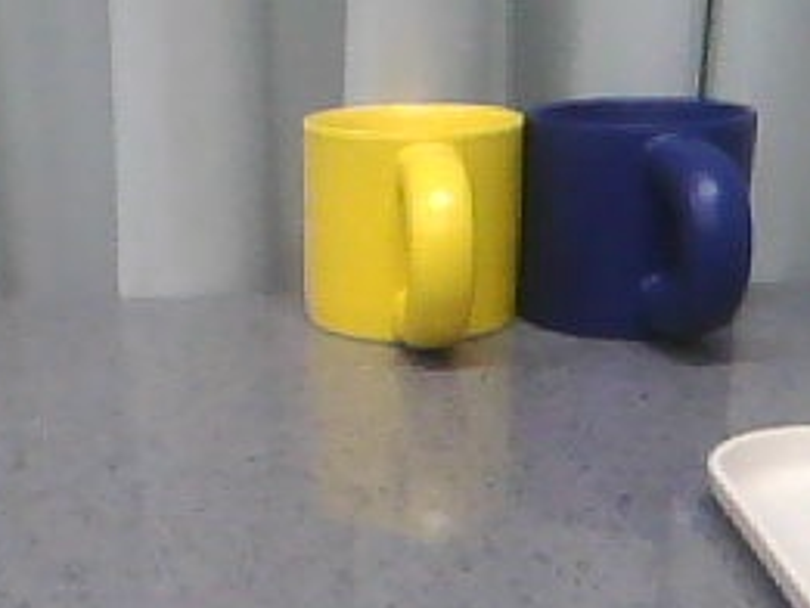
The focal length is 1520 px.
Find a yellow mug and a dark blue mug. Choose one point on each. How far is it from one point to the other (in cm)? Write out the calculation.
Yellow mug: pixel (411, 184), depth ≈ 55.4 cm
Dark blue mug: pixel (637, 184), depth ≈ 56.7 cm
Gap across the image ≈ 8.5 cm
Depth gap = 56.7 - 55.4 = 1.3 cm
Distance = √(gap across the image² + depth gap²) = √(8.5² + 1.3²) = 8.6 cm
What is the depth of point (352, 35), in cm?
63.8
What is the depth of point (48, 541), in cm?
42.3
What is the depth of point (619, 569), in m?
0.40
